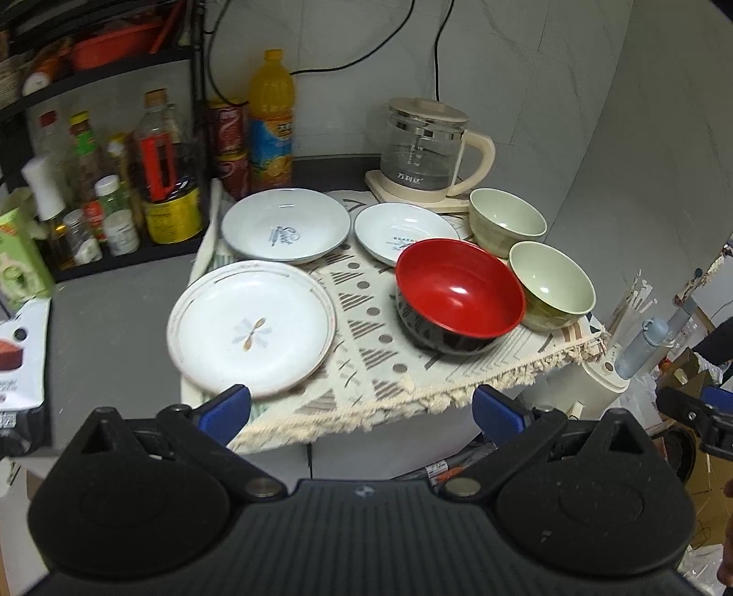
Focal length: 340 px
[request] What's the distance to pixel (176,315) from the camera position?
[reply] 37.5 cm
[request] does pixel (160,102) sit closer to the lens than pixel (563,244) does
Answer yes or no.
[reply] yes
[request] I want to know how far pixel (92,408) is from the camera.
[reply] 30.3 cm
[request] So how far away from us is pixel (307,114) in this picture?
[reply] 60.8 cm
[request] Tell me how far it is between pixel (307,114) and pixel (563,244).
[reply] 104.7 cm
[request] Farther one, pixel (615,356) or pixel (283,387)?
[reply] pixel (615,356)
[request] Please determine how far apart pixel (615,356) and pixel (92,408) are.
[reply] 119.2 cm
